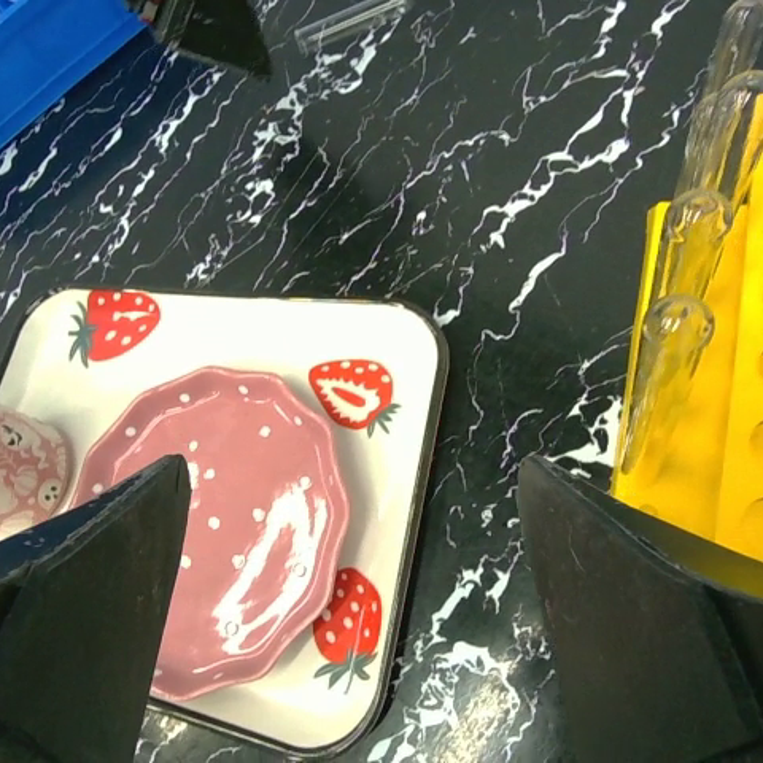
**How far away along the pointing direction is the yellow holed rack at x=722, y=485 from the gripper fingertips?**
roughly 1.6 inches

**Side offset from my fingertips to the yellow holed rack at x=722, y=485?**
5.5 inches to the right

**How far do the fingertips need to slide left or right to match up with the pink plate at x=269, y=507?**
2.0 inches to the left

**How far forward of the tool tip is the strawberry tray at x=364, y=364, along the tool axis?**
roughly 7.4 inches

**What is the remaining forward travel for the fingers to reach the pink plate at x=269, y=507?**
roughly 4.2 inches

